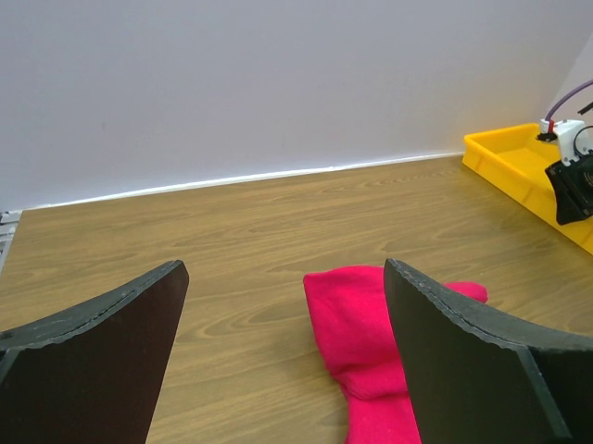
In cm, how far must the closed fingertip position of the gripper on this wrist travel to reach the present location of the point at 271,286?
37.0

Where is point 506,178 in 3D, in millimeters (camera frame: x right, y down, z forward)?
(415, -99, 720)

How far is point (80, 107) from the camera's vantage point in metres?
0.539

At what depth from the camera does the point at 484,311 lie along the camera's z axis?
0.294ft

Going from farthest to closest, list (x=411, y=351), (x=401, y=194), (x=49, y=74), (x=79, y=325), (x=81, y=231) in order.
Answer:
1. (x=401, y=194)
2. (x=81, y=231)
3. (x=49, y=74)
4. (x=411, y=351)
5. (x=79, y=325)

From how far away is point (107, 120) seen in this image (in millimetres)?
564

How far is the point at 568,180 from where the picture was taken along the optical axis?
559mm

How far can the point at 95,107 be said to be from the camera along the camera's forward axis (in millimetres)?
546

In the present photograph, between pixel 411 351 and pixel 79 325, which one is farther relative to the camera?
pixel 411 351

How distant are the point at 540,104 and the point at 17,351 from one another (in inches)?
41.95

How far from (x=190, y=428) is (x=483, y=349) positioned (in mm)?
376

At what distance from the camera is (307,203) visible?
659mm

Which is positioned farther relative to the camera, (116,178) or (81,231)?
(116,178)

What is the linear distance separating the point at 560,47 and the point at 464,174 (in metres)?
0.337

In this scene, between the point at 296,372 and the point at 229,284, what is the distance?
15.7 centimetres

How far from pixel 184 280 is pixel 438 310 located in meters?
0.102

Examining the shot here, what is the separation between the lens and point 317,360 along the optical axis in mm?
433

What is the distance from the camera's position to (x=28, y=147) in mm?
550

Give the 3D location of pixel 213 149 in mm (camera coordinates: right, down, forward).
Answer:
(-155, -142, 656)

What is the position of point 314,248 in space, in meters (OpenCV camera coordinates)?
(0.024, 0.033, 0.575)

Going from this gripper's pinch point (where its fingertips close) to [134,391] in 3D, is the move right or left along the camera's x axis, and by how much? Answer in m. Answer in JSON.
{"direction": "left", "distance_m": 0.042}

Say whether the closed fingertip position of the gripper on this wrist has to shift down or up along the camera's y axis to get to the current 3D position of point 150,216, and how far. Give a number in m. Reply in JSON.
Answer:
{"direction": "up", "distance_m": 0.034}

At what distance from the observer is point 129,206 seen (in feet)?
2.022

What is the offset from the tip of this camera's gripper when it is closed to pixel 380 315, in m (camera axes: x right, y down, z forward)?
(0.089, 0.074, 0.221)

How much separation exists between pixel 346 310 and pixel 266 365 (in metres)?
0.126

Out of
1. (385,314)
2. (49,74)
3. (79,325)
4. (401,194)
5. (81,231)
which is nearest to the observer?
(79,325)
